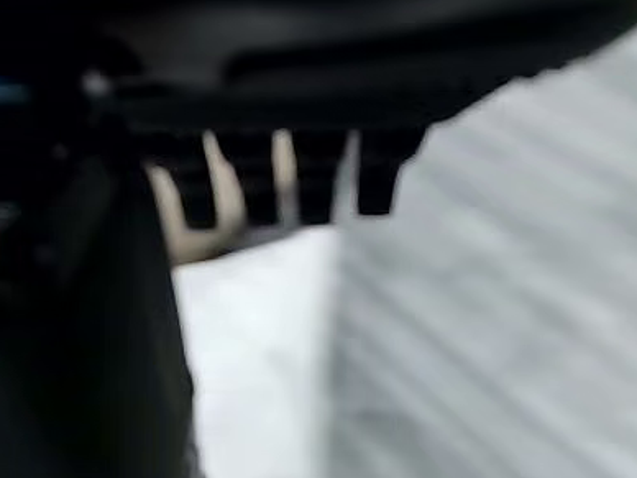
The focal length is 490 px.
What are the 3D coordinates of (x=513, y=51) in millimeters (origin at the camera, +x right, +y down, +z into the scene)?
(23, -23, 60)

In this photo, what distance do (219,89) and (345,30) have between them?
0.018 m

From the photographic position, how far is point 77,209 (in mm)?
65

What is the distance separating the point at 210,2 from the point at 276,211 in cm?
8.5

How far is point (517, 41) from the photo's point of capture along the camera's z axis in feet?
0.191

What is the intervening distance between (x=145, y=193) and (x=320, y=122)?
0.030 meters

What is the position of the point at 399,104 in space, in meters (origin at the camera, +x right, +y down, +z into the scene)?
(0.012, -0.020, 0.072)

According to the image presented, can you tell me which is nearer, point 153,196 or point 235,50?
point 235,50

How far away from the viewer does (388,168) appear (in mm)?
118

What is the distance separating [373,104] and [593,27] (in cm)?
2.8

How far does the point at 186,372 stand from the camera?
0.096m

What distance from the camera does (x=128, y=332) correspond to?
75 millimetres

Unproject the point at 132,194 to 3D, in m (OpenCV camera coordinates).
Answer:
(-0.028, -0.007, 0.075)

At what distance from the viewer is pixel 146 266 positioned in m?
0.079

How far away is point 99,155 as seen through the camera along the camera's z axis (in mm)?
67

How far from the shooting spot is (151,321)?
0.081m

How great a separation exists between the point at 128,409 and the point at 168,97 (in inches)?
1.89

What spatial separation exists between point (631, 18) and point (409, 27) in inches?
1.11

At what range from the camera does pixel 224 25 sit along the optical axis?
5.3 cm

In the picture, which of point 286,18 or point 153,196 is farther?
point 153,196
